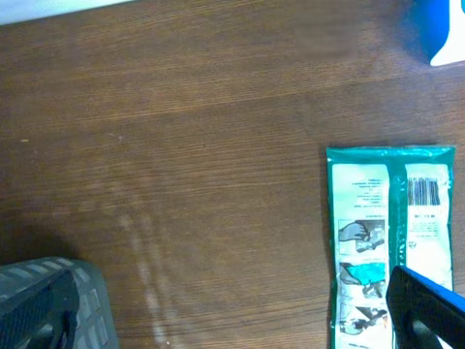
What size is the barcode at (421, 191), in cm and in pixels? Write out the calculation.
True span ≈ 3.3 cm
Opposite edges: (408, 191), (438, 191)
Span in pixels = 438 − 408 = 30 px
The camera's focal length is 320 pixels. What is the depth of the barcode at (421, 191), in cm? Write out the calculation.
Distance = focal length × true span ÷ span in pixels = 320 × 3.3 ÷ 30 = 35.2 cm
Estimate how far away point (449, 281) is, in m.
0.346
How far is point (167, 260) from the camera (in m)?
0.380
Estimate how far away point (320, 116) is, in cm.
37.4
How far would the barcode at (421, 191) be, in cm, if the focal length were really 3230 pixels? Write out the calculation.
Distance = focal length × true span ÷ span in pixels = 3230 × 3.3 ÷ 30 = 355.3 cm
